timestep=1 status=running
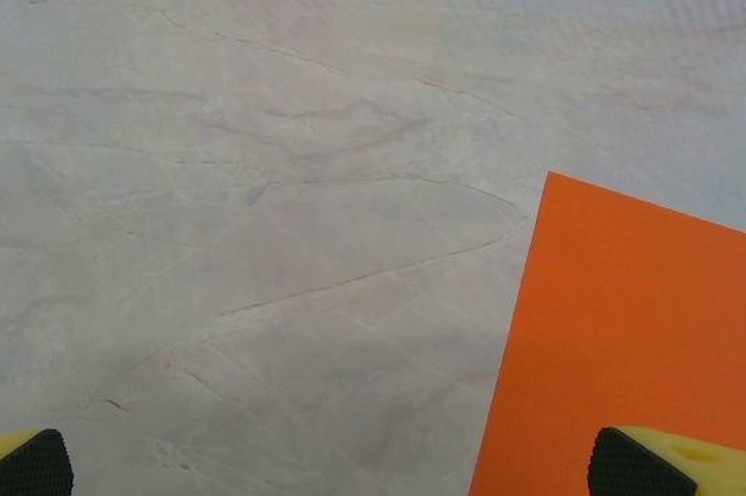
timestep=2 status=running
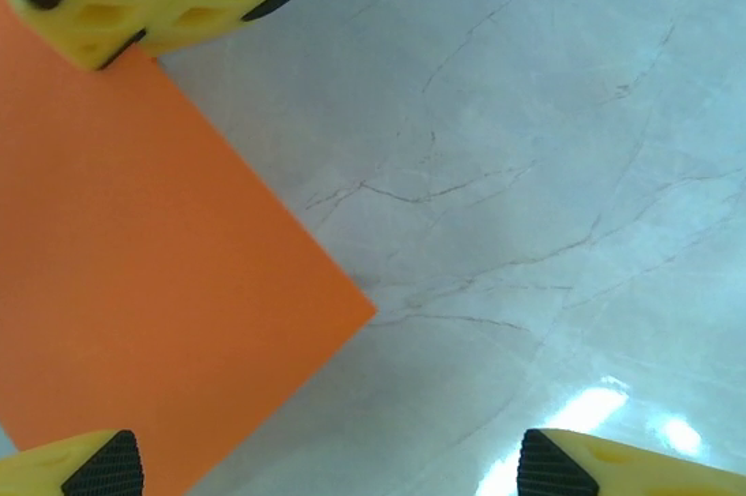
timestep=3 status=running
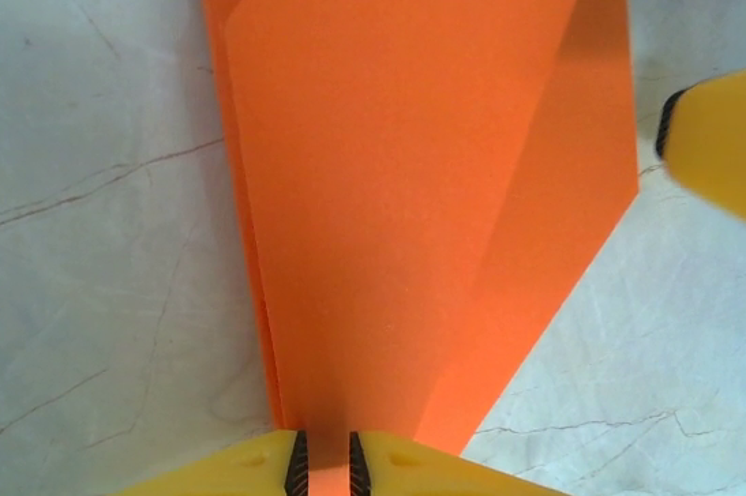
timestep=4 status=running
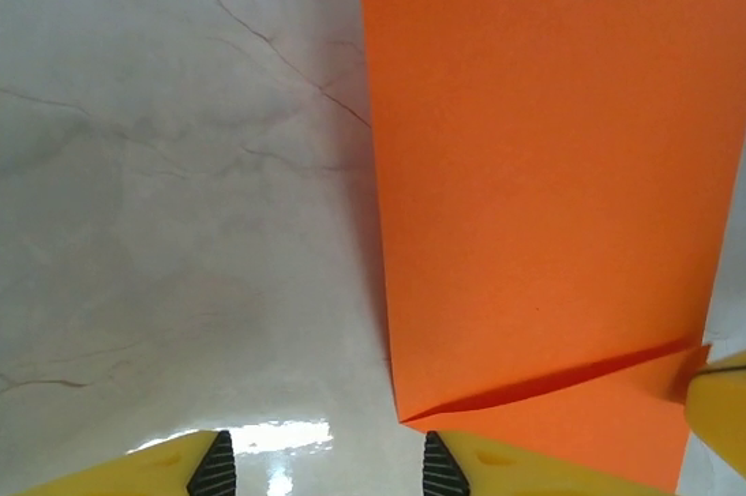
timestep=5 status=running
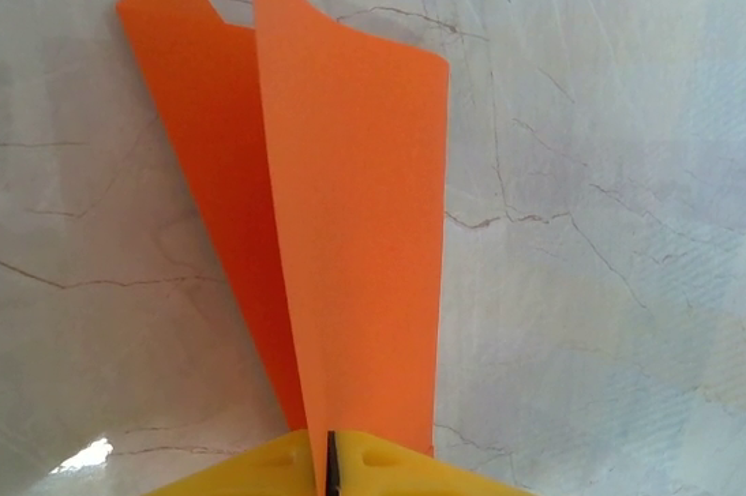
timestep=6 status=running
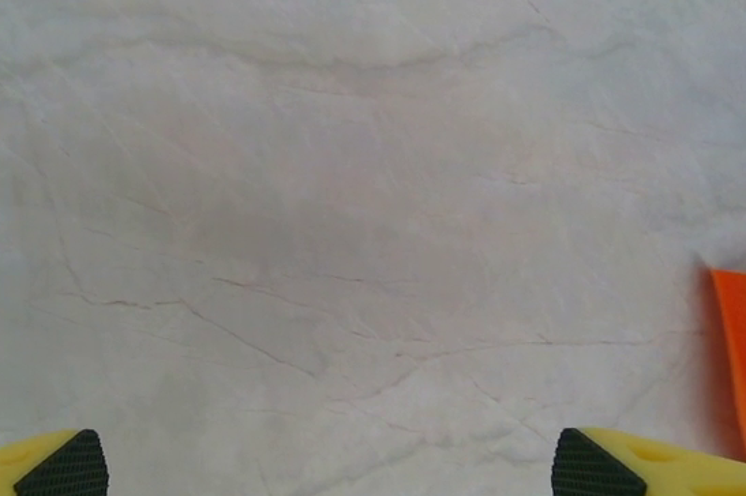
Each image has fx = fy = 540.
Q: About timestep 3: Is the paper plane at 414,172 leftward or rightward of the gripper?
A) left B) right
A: B
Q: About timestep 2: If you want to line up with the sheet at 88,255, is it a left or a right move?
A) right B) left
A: B
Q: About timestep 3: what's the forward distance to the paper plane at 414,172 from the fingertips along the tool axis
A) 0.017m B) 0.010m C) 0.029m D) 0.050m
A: C
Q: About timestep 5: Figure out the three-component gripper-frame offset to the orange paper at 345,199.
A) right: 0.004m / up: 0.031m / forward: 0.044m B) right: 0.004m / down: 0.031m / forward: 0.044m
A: A
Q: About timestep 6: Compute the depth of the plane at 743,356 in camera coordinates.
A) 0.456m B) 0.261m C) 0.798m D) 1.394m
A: B
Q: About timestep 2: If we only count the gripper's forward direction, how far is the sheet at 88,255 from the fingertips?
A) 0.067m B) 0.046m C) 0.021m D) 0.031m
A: B
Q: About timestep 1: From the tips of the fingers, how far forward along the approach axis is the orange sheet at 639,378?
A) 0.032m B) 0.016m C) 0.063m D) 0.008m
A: C
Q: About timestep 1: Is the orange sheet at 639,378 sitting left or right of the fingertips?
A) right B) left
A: A
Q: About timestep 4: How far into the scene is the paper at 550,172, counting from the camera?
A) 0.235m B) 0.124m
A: B
